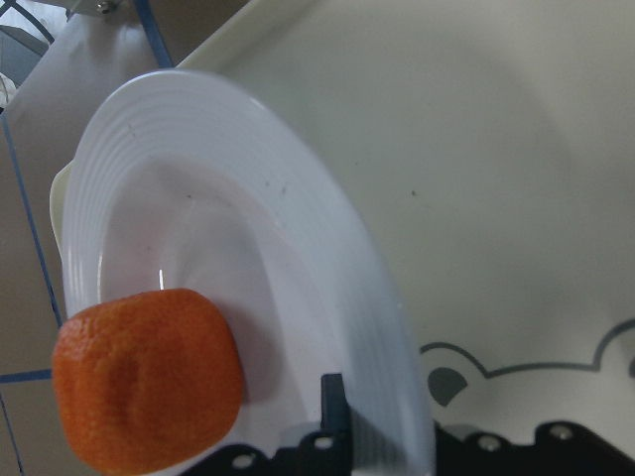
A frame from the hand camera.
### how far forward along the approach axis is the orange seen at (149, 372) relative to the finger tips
Around 1.0in.

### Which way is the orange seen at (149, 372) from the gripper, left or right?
Left.

